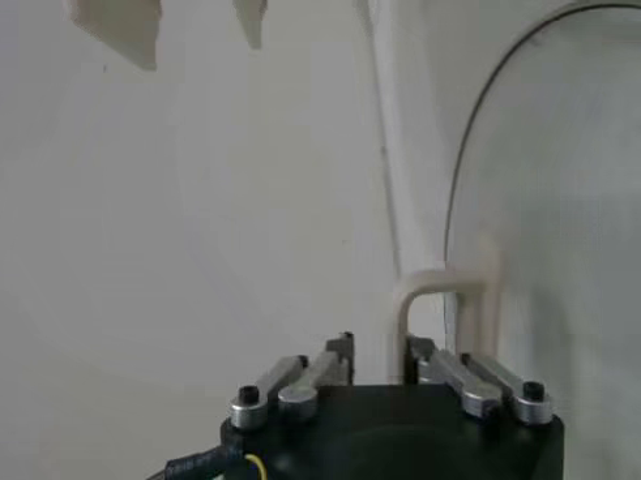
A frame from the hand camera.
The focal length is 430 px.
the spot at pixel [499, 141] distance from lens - 23.2cm
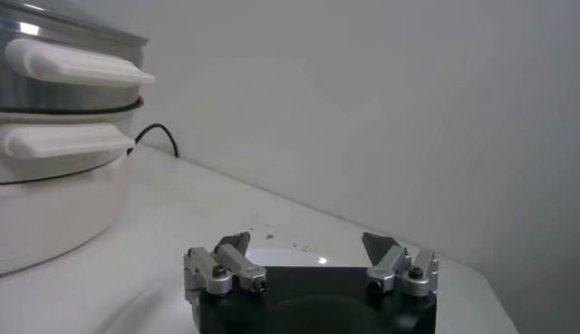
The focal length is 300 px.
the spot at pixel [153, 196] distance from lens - 45.4cm
